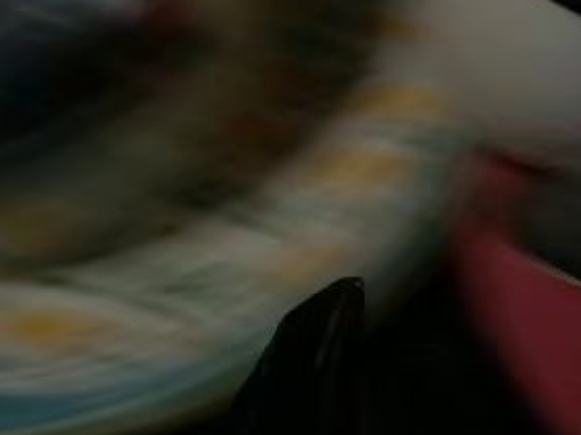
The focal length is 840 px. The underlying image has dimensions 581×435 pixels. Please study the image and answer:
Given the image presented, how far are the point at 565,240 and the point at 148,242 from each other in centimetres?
10.7

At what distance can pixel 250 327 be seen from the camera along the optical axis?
203 mm

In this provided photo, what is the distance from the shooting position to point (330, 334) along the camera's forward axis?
0.093 m

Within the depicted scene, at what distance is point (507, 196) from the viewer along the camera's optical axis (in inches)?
8.32

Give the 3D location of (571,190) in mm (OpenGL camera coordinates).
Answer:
(72, 7, -205)

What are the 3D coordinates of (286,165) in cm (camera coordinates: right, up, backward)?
(0.0, 1.3, -22.7)

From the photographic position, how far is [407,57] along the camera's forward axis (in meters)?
0.229

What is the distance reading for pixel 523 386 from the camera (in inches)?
7.22

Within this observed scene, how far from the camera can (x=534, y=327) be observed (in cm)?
18.7

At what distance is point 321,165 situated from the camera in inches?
8.82

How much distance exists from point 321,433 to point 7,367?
0.499 ft

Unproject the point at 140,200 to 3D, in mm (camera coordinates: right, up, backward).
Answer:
(-38, 4, -228)

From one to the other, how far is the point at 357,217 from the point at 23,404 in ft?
0.297

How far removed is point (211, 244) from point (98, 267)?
1.15 inches

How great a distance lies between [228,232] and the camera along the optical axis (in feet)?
0.725

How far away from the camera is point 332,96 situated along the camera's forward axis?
0.230 m

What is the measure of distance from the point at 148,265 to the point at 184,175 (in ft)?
0.086

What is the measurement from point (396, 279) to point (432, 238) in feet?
0.048
